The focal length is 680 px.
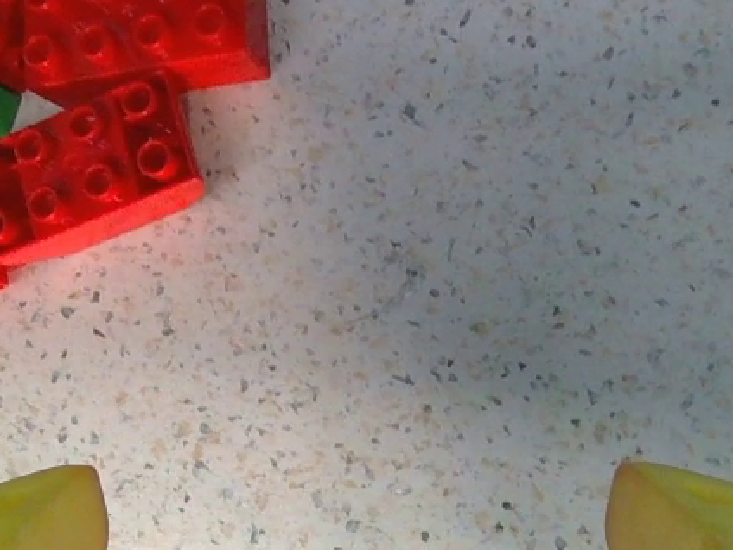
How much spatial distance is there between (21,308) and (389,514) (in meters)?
0.118

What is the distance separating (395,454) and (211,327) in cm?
5.8

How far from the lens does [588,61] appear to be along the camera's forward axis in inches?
6.60

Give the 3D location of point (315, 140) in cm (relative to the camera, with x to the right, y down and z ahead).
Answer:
(-1.4, -3.6, 17.9)

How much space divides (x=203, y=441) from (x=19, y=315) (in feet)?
0.219

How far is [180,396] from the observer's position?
0.181m

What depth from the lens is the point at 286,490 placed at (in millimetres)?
174

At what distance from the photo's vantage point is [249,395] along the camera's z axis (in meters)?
0.177

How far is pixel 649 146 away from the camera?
16.3 cm

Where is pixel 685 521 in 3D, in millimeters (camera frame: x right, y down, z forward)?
(35, 27, 76)

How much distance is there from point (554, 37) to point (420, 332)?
0.268 feet

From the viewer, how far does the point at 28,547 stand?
72 millimetres

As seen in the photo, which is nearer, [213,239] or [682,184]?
[682,184]

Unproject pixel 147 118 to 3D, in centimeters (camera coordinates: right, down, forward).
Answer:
(-5.5, -3.9, 16.7)

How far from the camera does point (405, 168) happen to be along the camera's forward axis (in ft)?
0.571

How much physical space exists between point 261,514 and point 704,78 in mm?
153

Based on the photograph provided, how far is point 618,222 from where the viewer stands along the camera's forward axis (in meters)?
0.164

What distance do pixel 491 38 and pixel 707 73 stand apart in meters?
0.052

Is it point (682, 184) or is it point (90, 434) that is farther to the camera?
point (90, 434)

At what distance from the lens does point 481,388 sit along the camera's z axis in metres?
0.166
